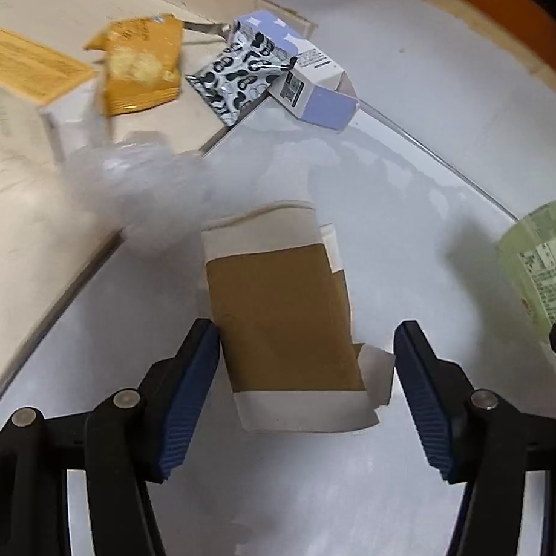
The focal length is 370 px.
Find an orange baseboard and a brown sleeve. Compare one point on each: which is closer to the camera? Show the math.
Orange baseboard: pixel (521, 9), depth ≈ 18.0 cm
Brown sleeve: pixel (285, 325), depth ≈ 11.4 cm
Depths: 11.4 < 18.0
Closer to the camera: brown sleeve
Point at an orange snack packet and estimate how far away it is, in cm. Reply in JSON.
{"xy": [140, 65], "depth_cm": 19.3}
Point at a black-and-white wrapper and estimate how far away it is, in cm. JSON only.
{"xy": [239, 80], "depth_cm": 22.8}
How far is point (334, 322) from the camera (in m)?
0.112
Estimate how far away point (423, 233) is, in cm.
24.6
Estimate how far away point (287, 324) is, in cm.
11.4
